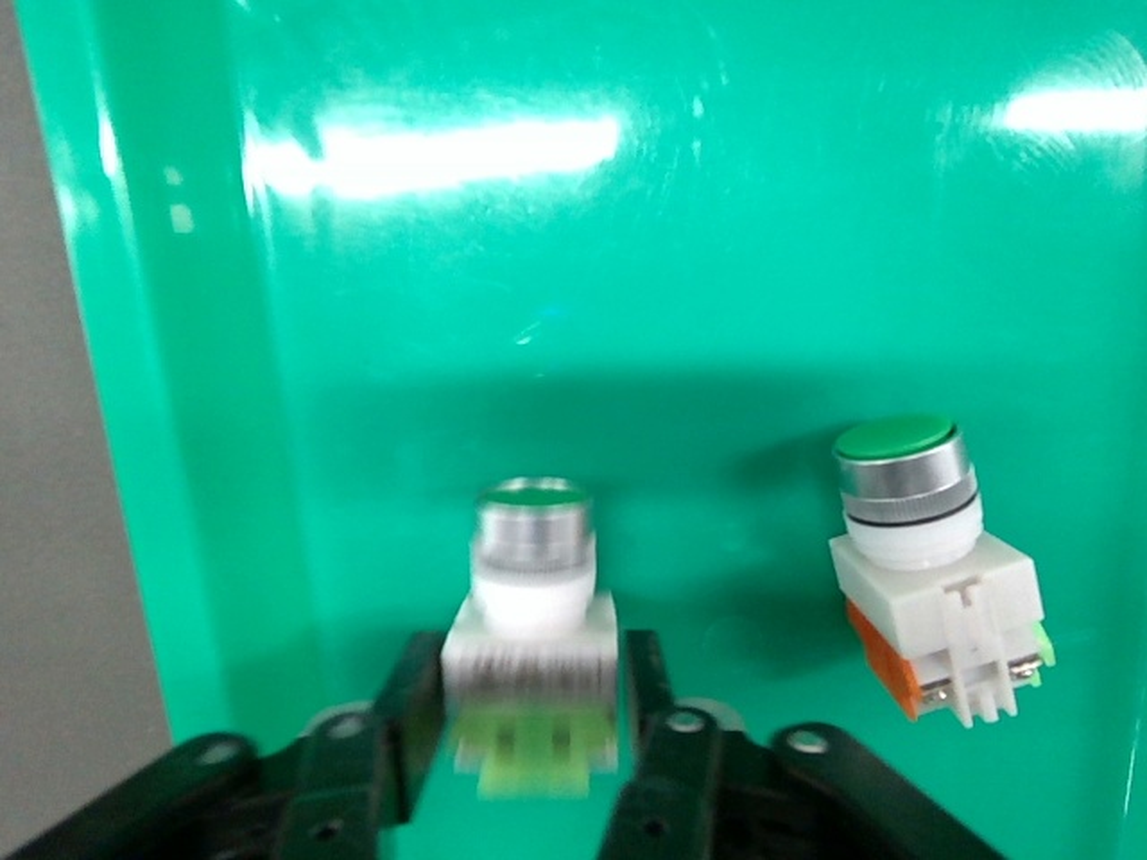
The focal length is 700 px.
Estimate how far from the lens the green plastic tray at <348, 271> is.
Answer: The green plastic tray at <348, 271> has a depth from the camera of 16.1 cm.
